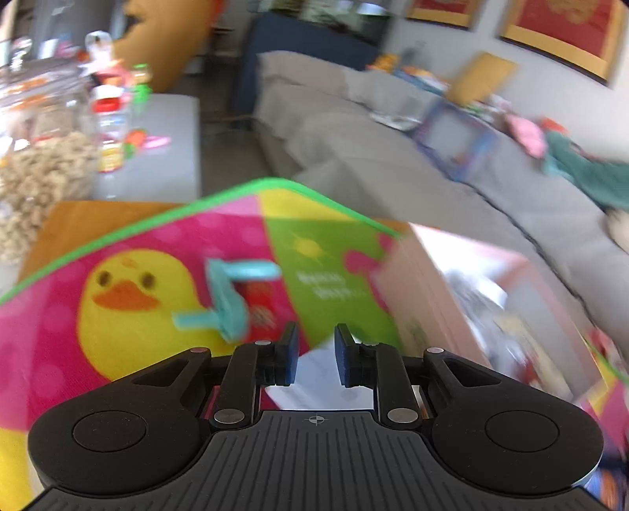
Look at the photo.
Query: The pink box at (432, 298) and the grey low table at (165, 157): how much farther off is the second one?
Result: 371 mm
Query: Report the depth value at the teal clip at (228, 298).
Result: 177 mm
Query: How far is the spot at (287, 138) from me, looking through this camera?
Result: 1158 mm
